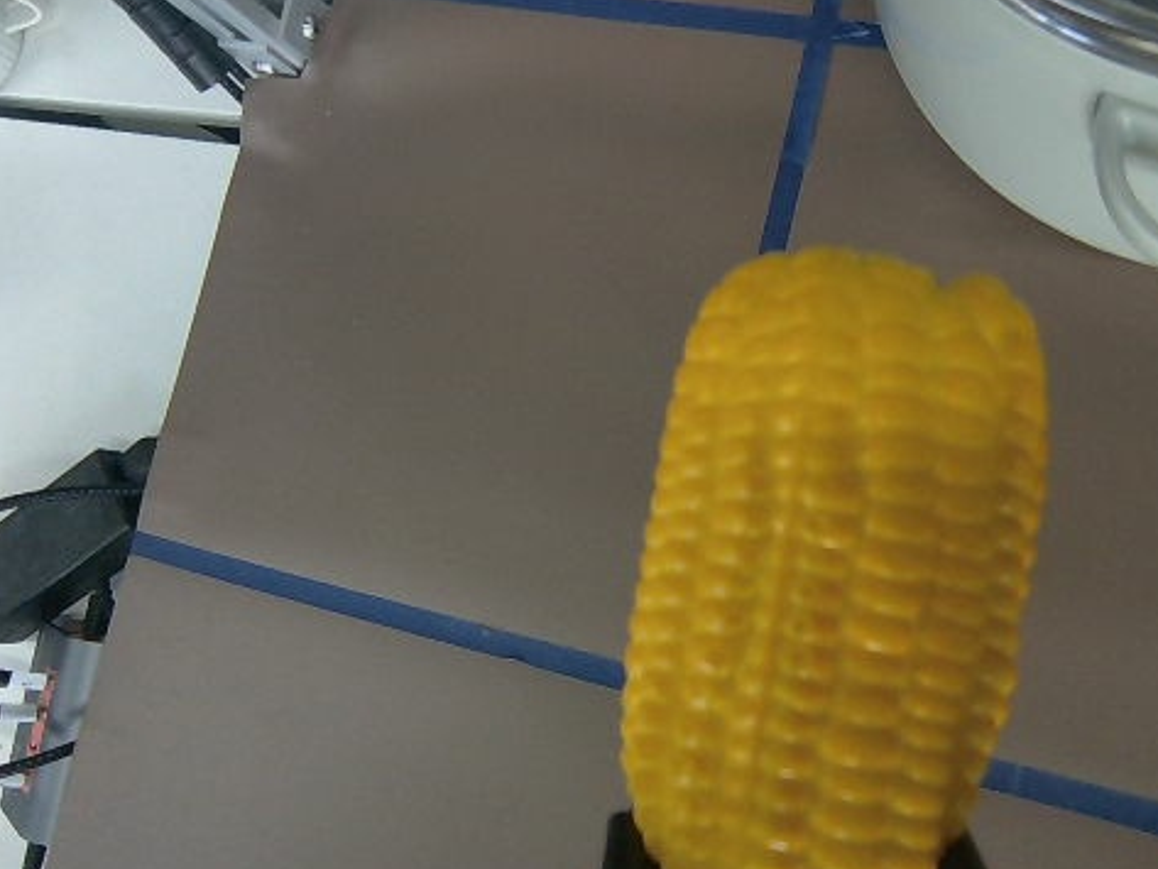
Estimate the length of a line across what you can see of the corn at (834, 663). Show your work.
True size: about 4.7 cm
Endpoints: (629, 633), (1009, 690)
Apparent size = sqrt((1009 - 629)^2 + (690 - 633)^2) = 384 px
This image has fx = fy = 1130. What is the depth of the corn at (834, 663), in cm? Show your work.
Depth = focal length * true size / apparent size = 1130 * 4.7 / 384 = 13.8 cm
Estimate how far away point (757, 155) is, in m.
0.414
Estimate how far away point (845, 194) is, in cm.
40.2
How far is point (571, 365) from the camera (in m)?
0.422
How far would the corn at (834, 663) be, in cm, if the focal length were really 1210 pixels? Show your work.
Depth = focal length * true size / apparent size = 1210 * 4.7 / 384 = 14.8 cm
